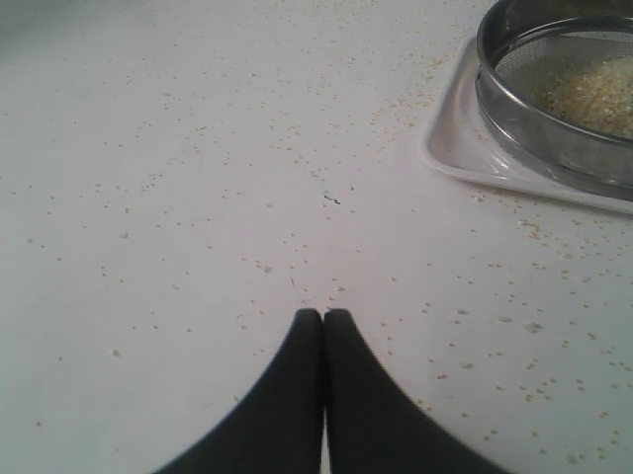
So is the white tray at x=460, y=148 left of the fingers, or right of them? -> right
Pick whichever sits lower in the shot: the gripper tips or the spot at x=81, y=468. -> the spot at x=81, y=468
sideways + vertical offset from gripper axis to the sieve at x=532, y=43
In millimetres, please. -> right 175, up 62
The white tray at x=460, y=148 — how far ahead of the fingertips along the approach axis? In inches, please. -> 9.4
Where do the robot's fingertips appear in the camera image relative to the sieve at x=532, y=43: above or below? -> below
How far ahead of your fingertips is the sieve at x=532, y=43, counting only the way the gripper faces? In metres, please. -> 0.323
